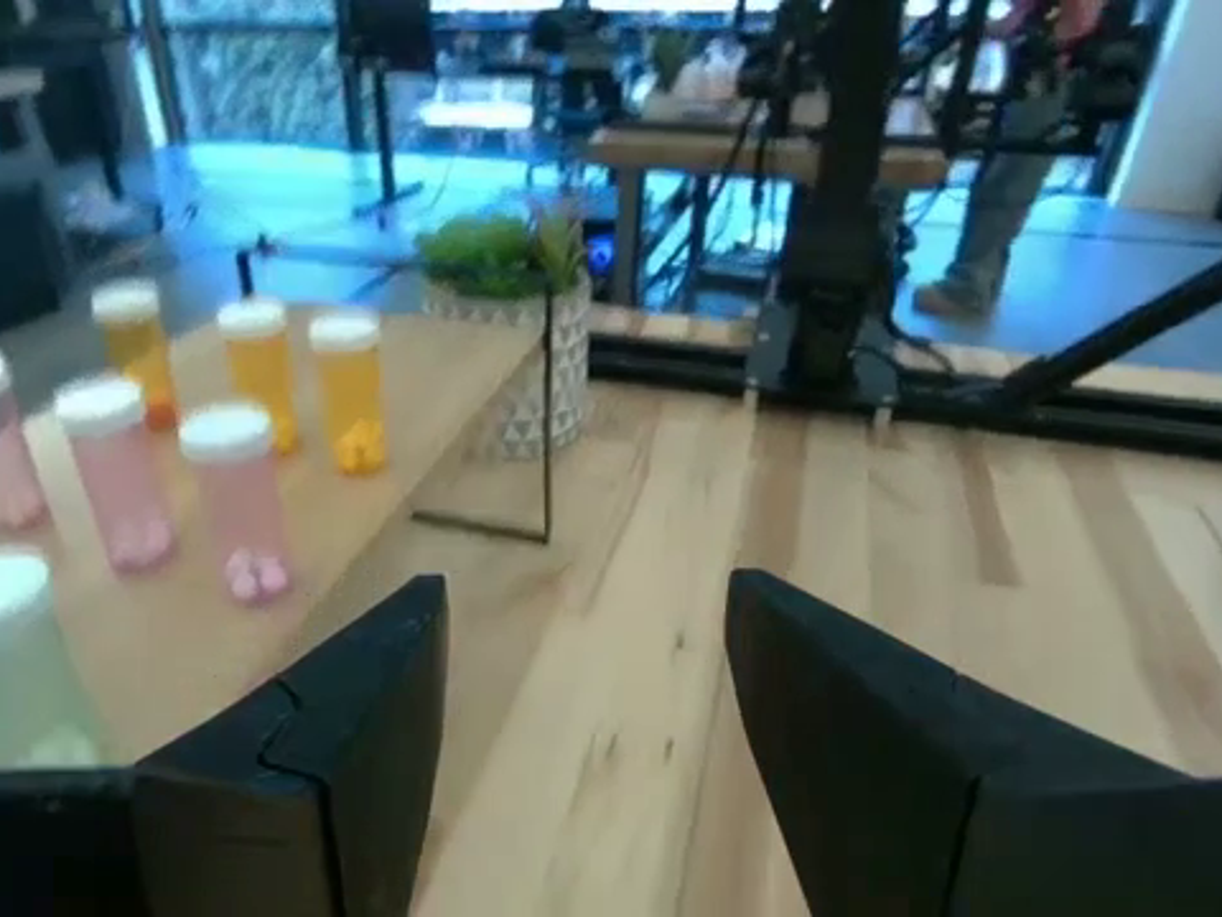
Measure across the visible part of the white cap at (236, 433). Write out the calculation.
Actual size ≈ 2.7 cm
Edge pixels: (179, 433), (271, 433)
Size in the image = 271 - 179 = 92 px
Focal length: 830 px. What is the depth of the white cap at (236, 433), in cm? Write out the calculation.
Depth = focal length · actual size / size in the image = 830 · 2.7 / 92 = 24.4 cm
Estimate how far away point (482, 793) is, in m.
0.377
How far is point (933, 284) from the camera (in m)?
3.139
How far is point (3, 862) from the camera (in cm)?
3.7
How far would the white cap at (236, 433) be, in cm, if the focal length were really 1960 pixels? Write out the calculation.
Depth = focal length · actual size / size in the image = 1960 · 2.7 / 92 = 57.5 cm
